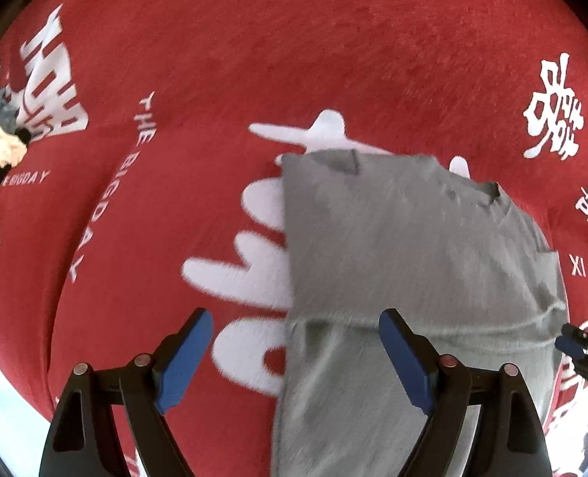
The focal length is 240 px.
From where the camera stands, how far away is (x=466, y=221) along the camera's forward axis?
0.228 meters

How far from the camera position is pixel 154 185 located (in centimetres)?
23.7

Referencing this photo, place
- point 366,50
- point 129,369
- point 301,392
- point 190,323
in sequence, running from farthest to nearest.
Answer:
point 366,50 → point 301,392 → point 190,323 → point 129,369

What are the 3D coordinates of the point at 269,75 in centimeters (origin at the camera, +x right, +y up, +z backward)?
(-2.8, 18.2, -22.5)

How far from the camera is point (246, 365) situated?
159mm

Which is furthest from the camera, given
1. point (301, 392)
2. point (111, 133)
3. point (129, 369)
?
point (111, 133)

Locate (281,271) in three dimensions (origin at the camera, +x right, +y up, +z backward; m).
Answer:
(-0.010, -0.027, -0.194)

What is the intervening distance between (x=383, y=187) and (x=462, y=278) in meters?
0.123

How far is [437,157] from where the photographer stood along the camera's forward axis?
0.921ft

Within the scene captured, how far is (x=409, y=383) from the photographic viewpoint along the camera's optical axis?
7.1cm

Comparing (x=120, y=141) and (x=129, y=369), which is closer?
(x=129, y=369)

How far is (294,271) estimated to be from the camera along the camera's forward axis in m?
0.184

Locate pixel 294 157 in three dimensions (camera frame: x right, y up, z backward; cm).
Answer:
(0.1, 8.2, -23.5)

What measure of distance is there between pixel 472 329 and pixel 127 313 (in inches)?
12.28

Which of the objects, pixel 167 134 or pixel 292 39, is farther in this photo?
pixel 167 134

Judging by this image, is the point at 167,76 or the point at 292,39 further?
the point at 167,76

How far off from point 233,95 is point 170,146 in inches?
4.09

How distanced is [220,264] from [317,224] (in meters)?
0.088

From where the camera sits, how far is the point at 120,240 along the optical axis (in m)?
0.204

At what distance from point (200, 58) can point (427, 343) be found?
322 millimetres

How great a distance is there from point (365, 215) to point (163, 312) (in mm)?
195

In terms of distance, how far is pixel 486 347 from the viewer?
0.163 metres

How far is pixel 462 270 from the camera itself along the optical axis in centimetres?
19.7
